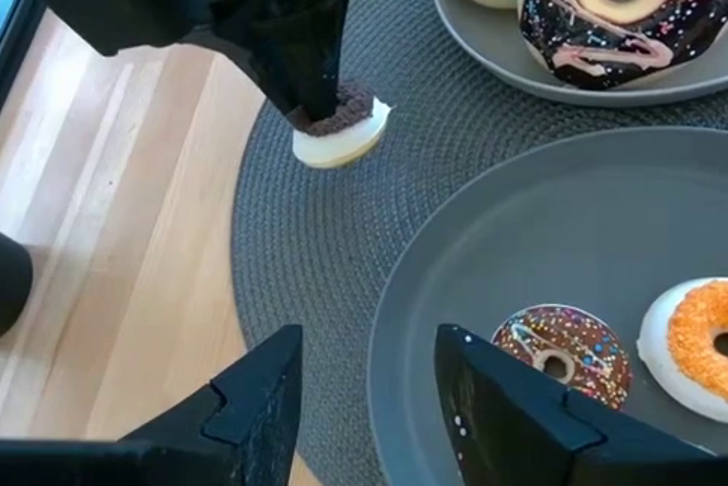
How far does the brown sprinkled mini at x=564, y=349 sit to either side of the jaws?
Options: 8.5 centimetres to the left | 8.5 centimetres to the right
8.5 centimetres to the right
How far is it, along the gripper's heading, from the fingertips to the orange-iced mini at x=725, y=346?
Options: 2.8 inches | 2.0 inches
2.0 inches
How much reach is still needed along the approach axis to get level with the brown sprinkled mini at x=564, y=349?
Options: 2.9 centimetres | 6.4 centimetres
6.4 centimetres
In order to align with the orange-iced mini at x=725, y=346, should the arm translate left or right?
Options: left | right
right
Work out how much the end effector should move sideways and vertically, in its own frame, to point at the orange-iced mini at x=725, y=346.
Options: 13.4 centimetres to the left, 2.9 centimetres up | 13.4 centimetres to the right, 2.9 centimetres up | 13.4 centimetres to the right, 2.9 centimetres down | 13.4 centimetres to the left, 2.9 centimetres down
13.4 centimetres to the right, 2.9 centimetres down
